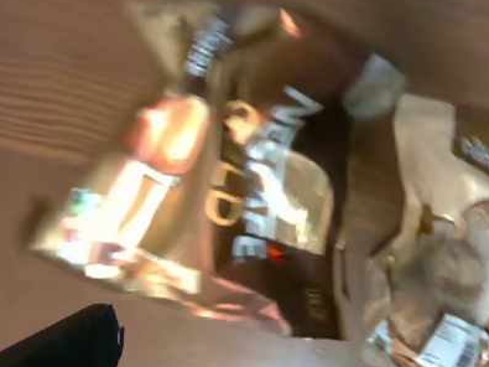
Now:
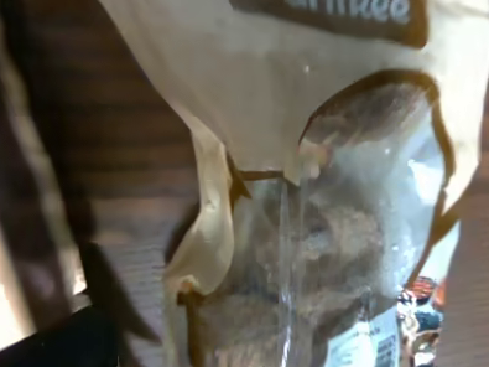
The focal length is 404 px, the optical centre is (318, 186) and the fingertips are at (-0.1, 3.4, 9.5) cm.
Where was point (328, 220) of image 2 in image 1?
[460, 261]
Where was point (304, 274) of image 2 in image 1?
[441, 283]
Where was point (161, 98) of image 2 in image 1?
[399, 179]
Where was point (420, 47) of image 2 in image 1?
out of view
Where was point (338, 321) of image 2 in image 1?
[451, 311]
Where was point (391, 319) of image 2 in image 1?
[478, 334]
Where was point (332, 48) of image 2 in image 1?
[486, 181]
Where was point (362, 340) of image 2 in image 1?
[459, 332]
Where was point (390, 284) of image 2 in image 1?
[482, 314]
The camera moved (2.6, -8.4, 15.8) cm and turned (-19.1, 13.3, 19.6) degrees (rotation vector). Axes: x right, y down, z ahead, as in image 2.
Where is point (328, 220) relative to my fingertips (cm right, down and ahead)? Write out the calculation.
Same point in image 1: (460, 261)
Lens distortion: small
Without the rotation = (460, 261) rotated by (19.1, -13.3, -19.6) degrees = (356, 92)
Parallax in y = 92 - 220 = -128 px
Pixels from centre = 92 - 186 = -94 px
Depth = (focal length · move down - pixels from centre · move ahead) / parallax = (404 · (-8.4) - (-94) · 15.8) / (-128) = (-3393.6 - (-1485.2)) / (-128) = -1908.4 / (-128) = 14.9 cm
Right of the camera = (x - centre x) · depth / focal length = (328 - 318) · 14.9 / 404 = 0.4 cm
Down from the camera = (y - centre y) · depth / focal length = (220 - 186) · 14.9 / 404 = 1.3 cm
Offset = (right, down, depth) - fingertips = (0.4, 1.3, 14.9) - (-0.1, 3.4, 9.5) = (0.5, -2.1, 5.4) cm
If I closed now, would that point be between the fingertips? no
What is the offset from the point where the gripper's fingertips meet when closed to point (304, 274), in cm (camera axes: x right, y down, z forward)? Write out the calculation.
Same point in image 1: (441, 283)
Lens distortion: small
Without the rotation = (441, 283) rotated by (19.1, -13.3, -19.6) degrees = (345, 118)
Parallax in y = 118 - 274 = -156 px
Pixels from centre = 118 - 186 = -68 px
Depth = (focal length · move down - pixels from centre · move ahead) / parallax = (404 · (-8.4) - (-68) · 15.8) / (-156) = (-3393.6 - (-1074.4)) / (-156) = -2319.2 / (-156) = 14.9 cm
Right of the camera = (x - centre x) · depth / focal length = (304 - 318) · 14.9 / 404 = -0.5 cm
Down from the camera = (y - centre y) · depth / focal length = (274 - 186) · 14.9 / 404 = 3.2 cm
Offset = (right, down, depth) - fingertips = (-0.5, 3.2, 14.9) - (-0.1, 3.4, 9.5) = (-0.4, -0.2, 5.4) cm
If I closed now, would that point be between the fingertips? no
